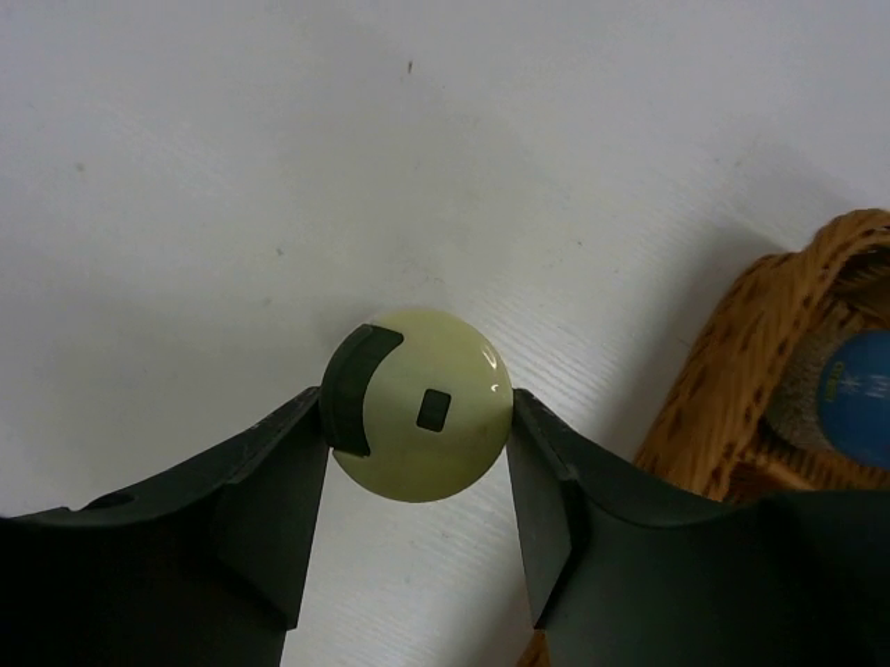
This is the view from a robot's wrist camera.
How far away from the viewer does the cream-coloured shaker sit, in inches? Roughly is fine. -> 5
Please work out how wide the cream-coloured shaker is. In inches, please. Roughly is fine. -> 2
